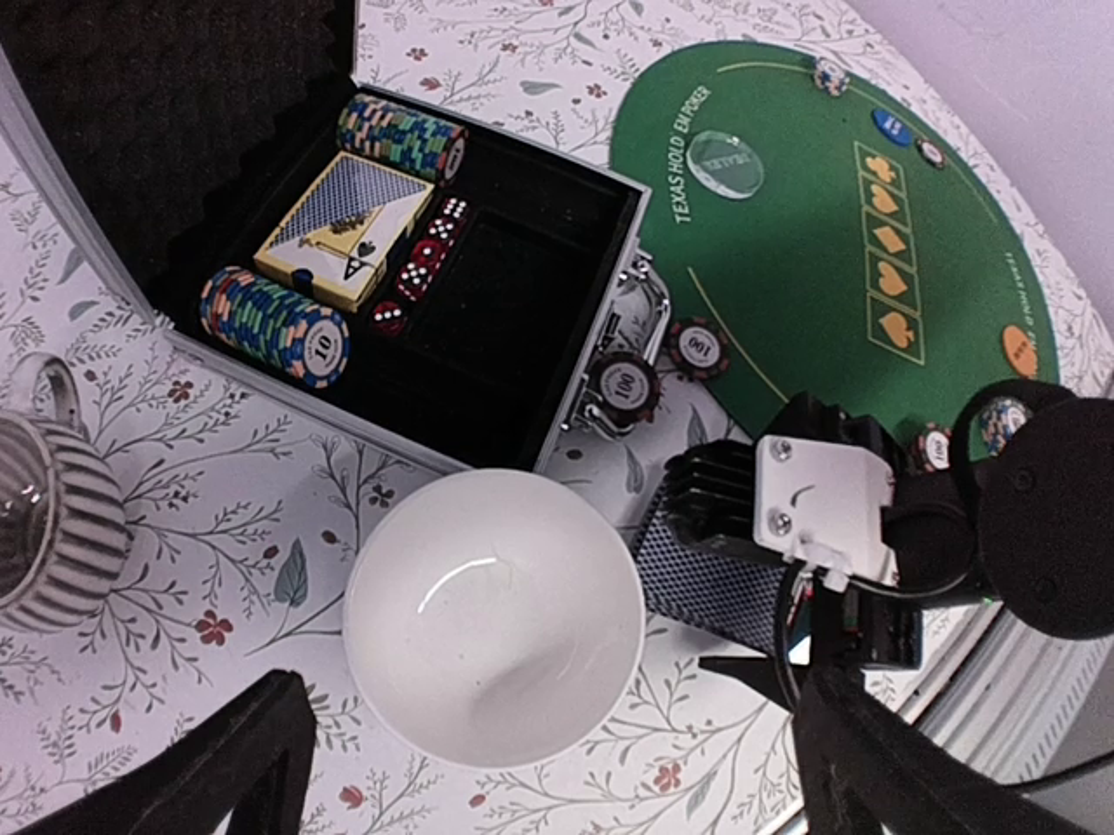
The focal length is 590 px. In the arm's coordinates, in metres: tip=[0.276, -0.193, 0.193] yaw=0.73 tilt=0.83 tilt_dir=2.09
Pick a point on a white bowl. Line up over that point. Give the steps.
White bowl: pixel (496, 613)
Where the gripper would land: (472, 656)
Offset right in the image ≈ 0.012 m
Offset up in the image ≈ 0.022 m
Image right, in the arm's axes = (cos(yaw), sin(yaw)) = (cos(0.73), sin(0.73)) = (0.745, 0.667)
Image up, in the arm's axes = (-sin(yaw), cos(yaw)) = (-0.667, 0.745)
Move = offset right × image right + offset up × image up = 0.012 × (0.745, 0.667) + 0.022 × (-0.667, 0.745) = (-0.006, 0.024) m
Goal = tip + move = (0.276, -0.193) + (-0.006, 0.024) = (0.270, -0.169) m
Length of the move = √((-0.006)² + 0.024²) = 0.025 m
Already lined up (within 0.02 m)? 0.025 ≥ 0.02, so no
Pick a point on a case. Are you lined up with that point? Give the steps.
Case: pixel (171, 122)
Where the gripper would land: (472, 656)
Offset right in the image ≈ -0.153 m
Offset up in the image ≈ 0.204 m
Image right, in the arm's axes = (cos(yaw), sin(yaw)) = (cos(0.73), sin(0.73)) = (0.745, 0.667)
Image up, in the arm's axes = (-sin(yaw), cos(yaw)) = (-0.667, 0.745)
Move = offset right × image right + offset up × image up = -0.153 × (0.745, 0.667) + 0.204 × (-0.667, 0.745) = (-0.250, 0.050) m
Goal = tip + move = (0.276, -0.193) + (-0.250, 0.050) = (0.026, -0.143) m
Length of the move = √((-0.250)² + 0.050²) = 0.255 m
Lined up (within 0.02 m)? 0.255 ≥ 0.02, so no
